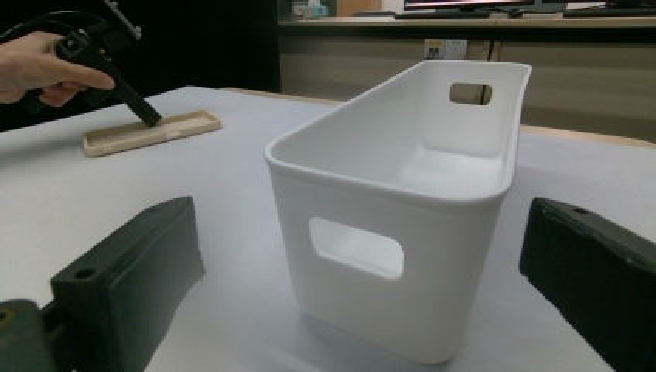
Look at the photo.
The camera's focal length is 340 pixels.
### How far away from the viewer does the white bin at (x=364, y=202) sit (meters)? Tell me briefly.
The camera sees the white bin at (x=364, y=202) at a depth of 0.121m.

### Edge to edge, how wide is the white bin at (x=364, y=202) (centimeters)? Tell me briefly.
The true width of the white bin at (x=364, y=202) is 9.5cm.

